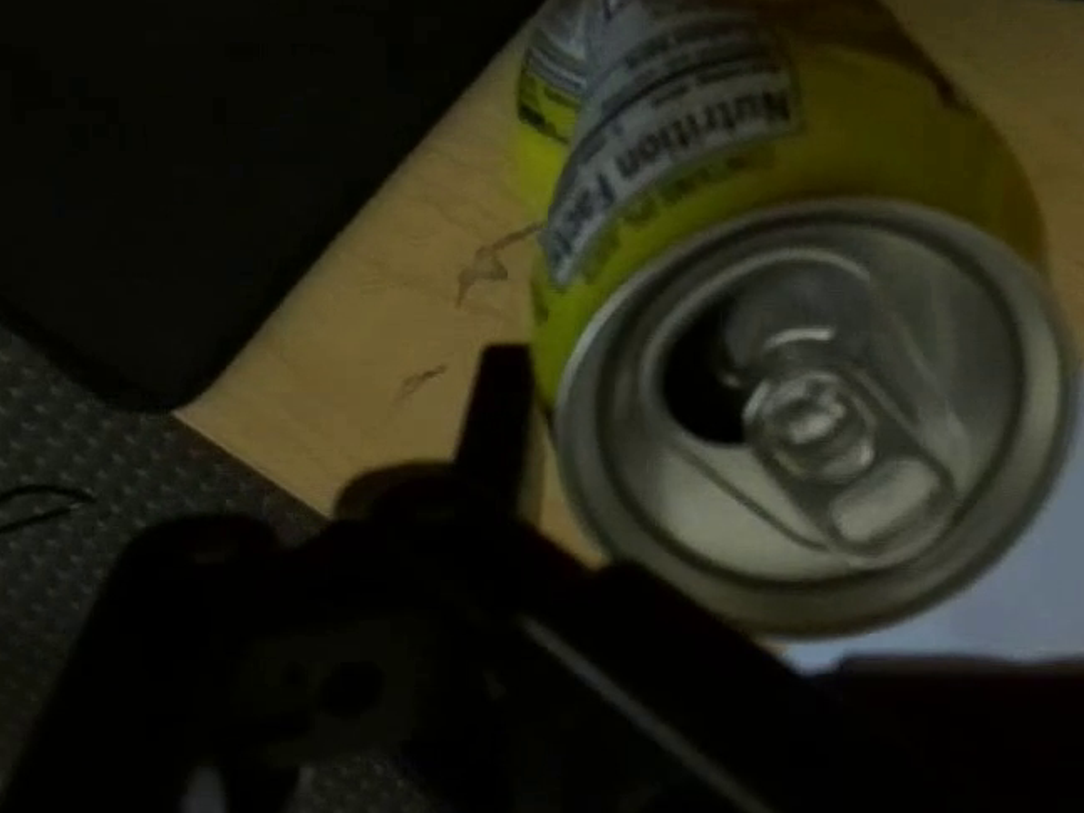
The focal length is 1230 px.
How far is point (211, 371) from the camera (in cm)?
26.1
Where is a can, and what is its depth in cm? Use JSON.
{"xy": [808, 364], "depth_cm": 13.4}
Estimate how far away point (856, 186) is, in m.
0.130
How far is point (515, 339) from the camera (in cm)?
26.1
